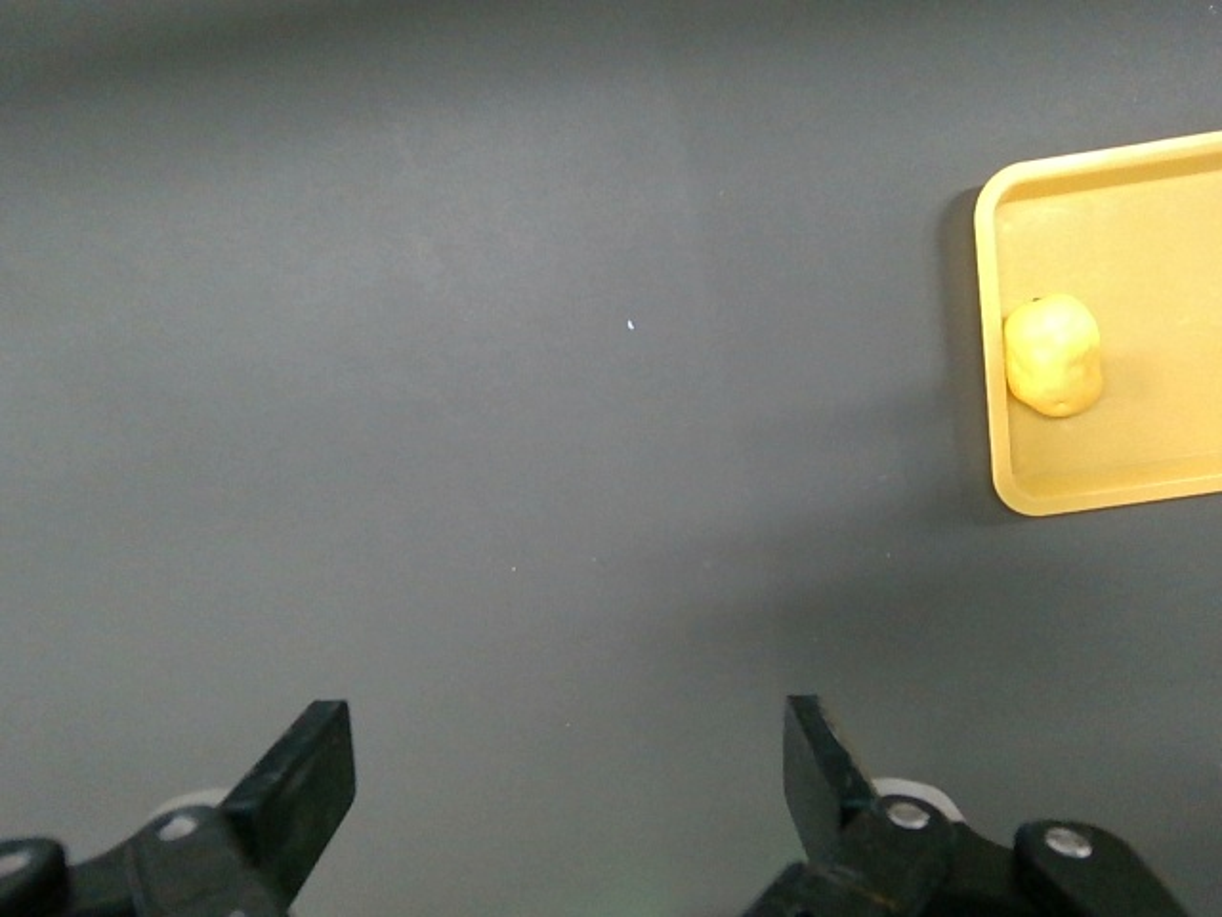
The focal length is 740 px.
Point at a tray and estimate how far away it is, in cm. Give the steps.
Position in the image: (1114, 228)
Edge pixels: (1096, 151), (1118, 504)
Size in pixels = √((1118 - 1096)² + (504 - 151)²) = 354 px
Physical size ≈ 26.2 cm
Depth = focal length × physical size / size in pixels = 740 × 26.2 / 354 = 54.8 cm
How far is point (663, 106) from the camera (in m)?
0.558
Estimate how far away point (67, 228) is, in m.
0.582
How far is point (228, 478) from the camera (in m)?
0.609
